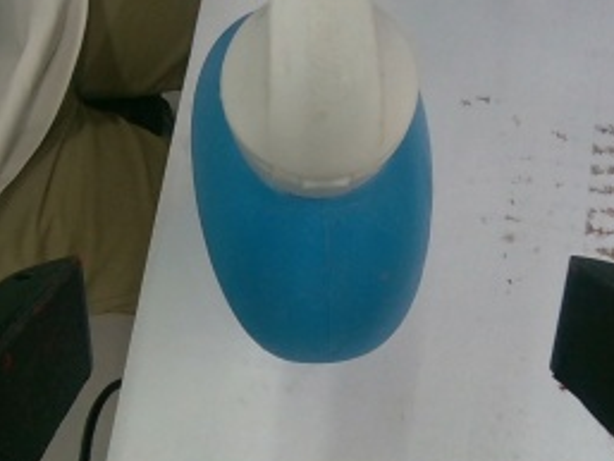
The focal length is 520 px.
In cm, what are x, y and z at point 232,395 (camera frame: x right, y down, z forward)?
(-3.8, 8.4, 26.0)

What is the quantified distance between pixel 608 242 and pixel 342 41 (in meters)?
0.26

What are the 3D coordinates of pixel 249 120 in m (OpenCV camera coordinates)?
(-0.010, -0.018, 0.086)

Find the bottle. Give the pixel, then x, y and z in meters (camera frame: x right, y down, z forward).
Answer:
(309, 259), at (0.000, 0.006, 0.104)

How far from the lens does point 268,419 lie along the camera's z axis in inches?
10.20

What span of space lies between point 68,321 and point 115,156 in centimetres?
33.8

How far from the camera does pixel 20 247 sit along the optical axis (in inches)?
14.37

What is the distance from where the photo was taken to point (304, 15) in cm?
7.8

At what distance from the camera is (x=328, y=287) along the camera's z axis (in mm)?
107

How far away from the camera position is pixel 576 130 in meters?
0.29

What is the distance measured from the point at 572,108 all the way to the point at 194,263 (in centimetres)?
22.0

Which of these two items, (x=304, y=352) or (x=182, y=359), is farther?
(x=182, y=359)

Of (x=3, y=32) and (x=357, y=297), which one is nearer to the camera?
(x=357, y=297)

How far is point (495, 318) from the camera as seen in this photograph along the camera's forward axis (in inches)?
10.72

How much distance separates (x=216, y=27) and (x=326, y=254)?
231 mm

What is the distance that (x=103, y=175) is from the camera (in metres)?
0.39

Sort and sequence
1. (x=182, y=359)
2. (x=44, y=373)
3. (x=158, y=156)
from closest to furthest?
1. (x=44, y=373)
2. (x=182, y=359)
3. (x=158, y=156)

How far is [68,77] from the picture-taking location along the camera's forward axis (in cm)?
38.0
